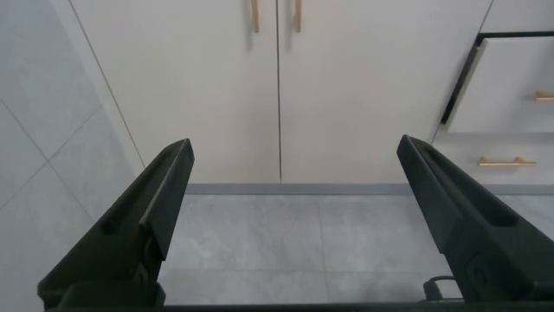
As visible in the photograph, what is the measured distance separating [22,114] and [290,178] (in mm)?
633

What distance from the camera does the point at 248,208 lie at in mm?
975

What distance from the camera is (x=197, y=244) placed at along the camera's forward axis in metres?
0.88

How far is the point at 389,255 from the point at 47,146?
883 mm

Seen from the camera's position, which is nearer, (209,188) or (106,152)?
(106,152)

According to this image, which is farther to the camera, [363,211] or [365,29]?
[363,211]

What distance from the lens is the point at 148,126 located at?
0.75 metres

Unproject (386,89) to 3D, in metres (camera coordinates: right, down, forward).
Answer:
(0.261, -0.161, 0.654)

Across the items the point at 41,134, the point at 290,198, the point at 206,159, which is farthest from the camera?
the point at 290,198

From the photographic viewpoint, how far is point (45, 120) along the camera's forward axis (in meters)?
0.54

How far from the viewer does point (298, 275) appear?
79.6cm

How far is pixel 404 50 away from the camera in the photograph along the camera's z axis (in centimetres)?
58.9

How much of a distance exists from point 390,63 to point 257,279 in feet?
2.13

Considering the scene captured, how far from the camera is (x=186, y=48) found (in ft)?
1.96

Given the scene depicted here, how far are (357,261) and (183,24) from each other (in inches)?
29.52

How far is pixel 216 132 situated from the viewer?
755mm

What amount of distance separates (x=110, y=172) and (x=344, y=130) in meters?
0.62

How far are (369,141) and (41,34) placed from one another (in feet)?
2.47

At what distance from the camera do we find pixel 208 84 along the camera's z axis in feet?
2.16

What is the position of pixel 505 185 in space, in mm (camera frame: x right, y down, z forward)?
(759, 88, 910)

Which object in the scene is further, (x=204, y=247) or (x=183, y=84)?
(x=204, y=247)

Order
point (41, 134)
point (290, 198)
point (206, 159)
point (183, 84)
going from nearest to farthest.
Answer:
point (41, 134) < point (183, 84) < point (206, 159) < point (290, 198)

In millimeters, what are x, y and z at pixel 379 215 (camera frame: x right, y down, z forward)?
(347, 185, 927)
